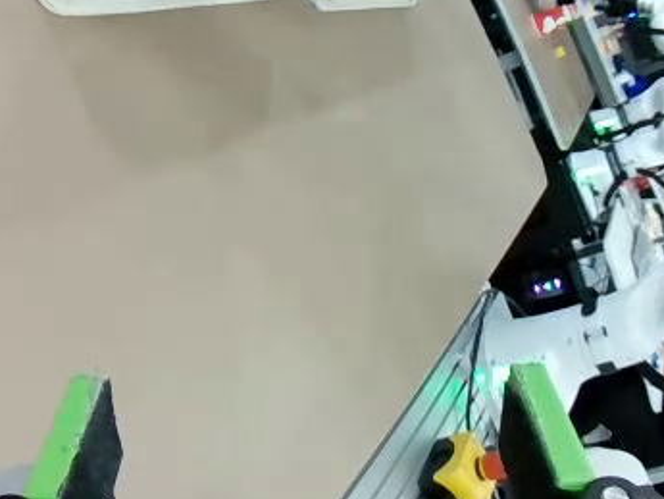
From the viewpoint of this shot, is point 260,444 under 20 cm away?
nope
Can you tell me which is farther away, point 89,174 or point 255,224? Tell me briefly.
Between point 89,174 and point 255,224, the greater distance from the camera belongs to point 255,224.
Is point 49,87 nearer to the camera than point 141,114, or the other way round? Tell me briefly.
Of point 141,114 and point 49,87, the camera is closer to point 49,87.
